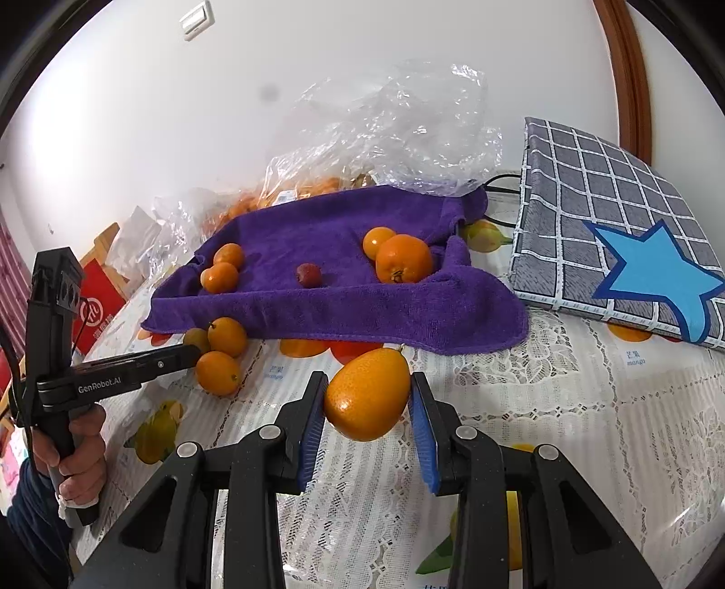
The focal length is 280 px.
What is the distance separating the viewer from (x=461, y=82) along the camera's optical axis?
0.692ft

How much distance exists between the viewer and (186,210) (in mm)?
381

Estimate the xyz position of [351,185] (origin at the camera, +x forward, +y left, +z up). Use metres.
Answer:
(0.374, 0.023, 0.177)

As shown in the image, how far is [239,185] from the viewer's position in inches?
21.76

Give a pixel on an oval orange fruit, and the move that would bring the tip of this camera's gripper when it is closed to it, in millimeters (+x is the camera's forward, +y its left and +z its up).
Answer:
(368,393), offset (-29, 1, 5)

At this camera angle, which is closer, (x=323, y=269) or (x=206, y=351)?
(x=206, y=351)

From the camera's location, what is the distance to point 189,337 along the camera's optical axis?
0.20 meters

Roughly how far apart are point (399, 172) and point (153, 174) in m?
0.73

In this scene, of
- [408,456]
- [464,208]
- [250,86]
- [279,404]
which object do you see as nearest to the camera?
[408,456]

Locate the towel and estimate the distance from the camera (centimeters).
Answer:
(345,290), 17.5 centimeters

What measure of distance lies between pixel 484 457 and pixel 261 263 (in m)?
0.31

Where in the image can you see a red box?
[98,313]

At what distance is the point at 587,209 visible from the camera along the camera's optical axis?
0.658 feet

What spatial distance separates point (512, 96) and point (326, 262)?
431 mm

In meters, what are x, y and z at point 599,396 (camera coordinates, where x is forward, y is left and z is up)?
(0.110, -0.129, -0.049)

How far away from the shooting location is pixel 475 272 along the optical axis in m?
0.15

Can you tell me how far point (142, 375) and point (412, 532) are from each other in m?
0.18

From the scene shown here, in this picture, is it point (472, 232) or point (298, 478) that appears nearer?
point (298, 478)

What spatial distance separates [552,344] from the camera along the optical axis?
0.14 metres

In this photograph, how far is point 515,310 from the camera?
15.6 centimetres

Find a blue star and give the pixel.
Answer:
(625, 254)
